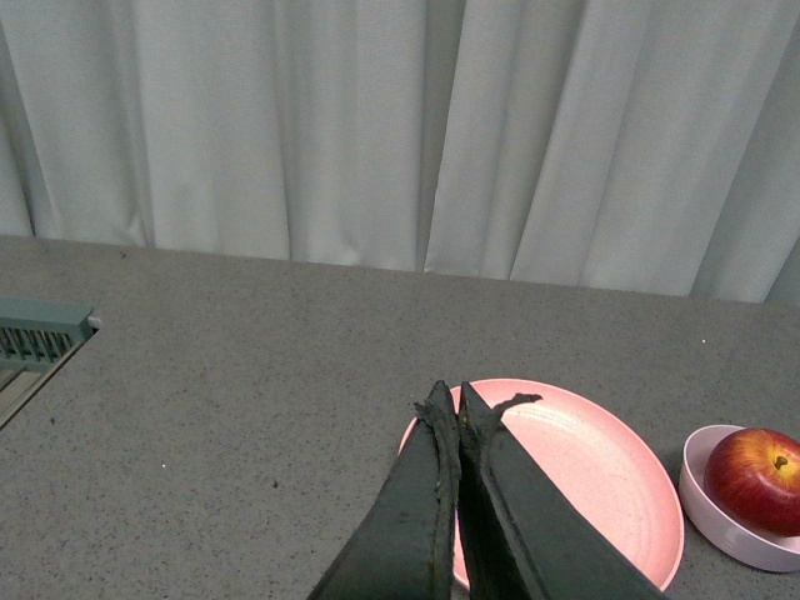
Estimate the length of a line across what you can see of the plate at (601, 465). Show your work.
Physical size ≈ 19.4 cm
Edge pixels: (514, 380), (681, 547)
Size in pixels = √((681 - 514)² + (547 - 380)²) = 236 px
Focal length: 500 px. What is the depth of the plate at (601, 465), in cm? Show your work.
Depth = focal length × physical size / size in pixels = 500 × 19.4 / 236 = 41.1 cm
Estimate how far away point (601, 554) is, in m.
0.060
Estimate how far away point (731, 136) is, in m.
0.603
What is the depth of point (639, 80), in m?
0.584
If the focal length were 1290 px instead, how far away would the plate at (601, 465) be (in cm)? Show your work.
Depth = focal length × physical size / size in pixels = 1290 × 19.4 / 236 = 106.0 cm
